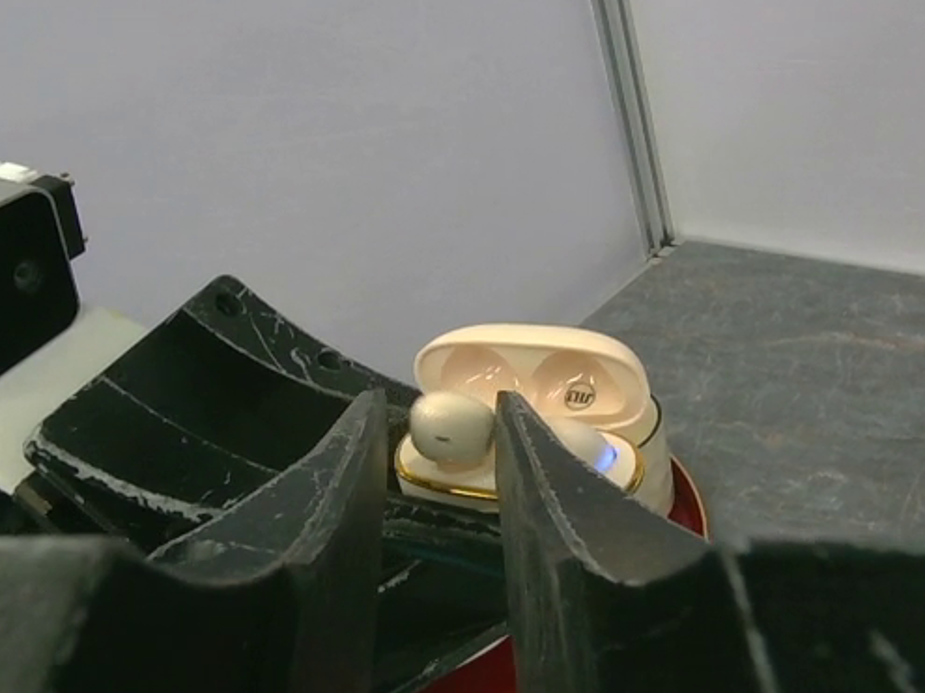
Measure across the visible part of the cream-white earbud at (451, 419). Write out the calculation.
Physical span ≈ 1.5 cm
Edge pixels: (445, 465), (455, 393)
Apparent span = √((455 - 445)² + (465 - 393)²) = 73 px
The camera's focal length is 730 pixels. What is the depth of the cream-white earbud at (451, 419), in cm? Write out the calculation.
Depth = focal length · physical span / apparent span = 730 · 1.5 / 73 = 15.0 cm
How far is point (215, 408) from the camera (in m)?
0.182
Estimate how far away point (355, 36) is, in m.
0.658
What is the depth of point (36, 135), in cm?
52.1
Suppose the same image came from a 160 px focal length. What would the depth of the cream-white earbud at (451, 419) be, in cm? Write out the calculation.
Depth = focal length · physical span / apparent span = 160 · 1.5 / 73 = 3.3 cm
